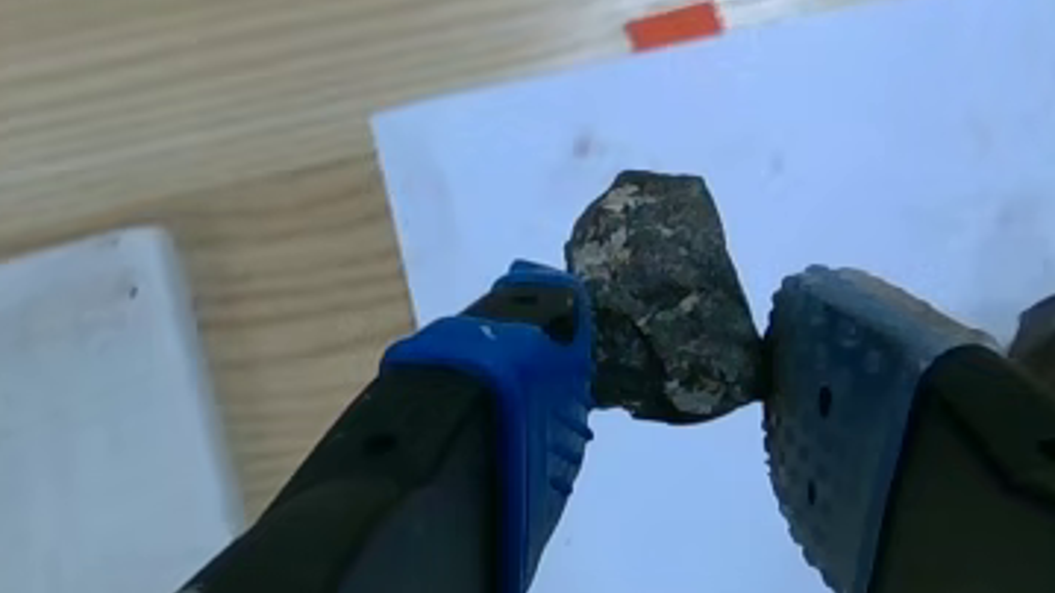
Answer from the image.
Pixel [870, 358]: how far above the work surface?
Its height is 4.7 inches.
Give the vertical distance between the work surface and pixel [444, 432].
Its height is 5.0 inches.
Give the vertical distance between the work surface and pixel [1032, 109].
Its height is 0.0 inches.
